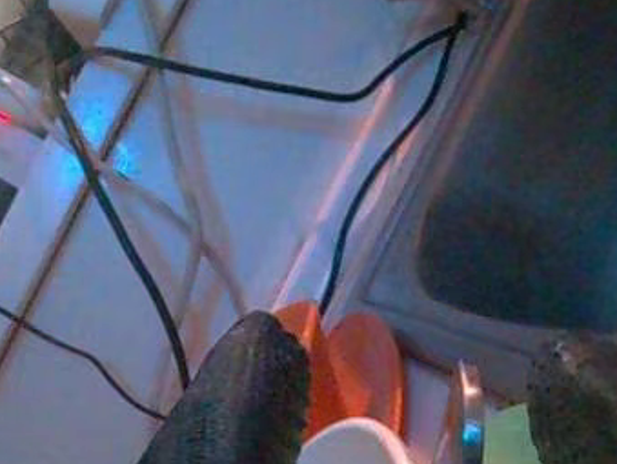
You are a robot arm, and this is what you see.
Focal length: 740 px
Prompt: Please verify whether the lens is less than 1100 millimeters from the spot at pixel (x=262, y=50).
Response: yep

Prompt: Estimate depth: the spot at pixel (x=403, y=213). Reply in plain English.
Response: Along the camera's viewing axis, the spot at pixel (x=403, y=213) is 508 millimeters out.

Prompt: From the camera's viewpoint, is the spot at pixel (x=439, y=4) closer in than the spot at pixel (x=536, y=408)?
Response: nope

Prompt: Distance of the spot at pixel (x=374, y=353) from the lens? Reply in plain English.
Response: From the viewpoint of this photo, the spot at pixel (x=374, y=353) is 401 millimeters away.

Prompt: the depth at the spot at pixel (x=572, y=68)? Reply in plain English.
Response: The spot at pixel (x=572, y=68) lies at roughly 516 millimeters from the camera.

